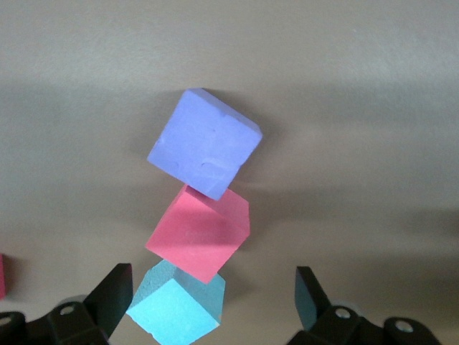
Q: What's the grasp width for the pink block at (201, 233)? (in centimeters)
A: 6.2 centimetres.
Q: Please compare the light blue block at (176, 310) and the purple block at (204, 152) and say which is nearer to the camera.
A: The purple block.
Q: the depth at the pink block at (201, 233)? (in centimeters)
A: 21.2 centimetres.
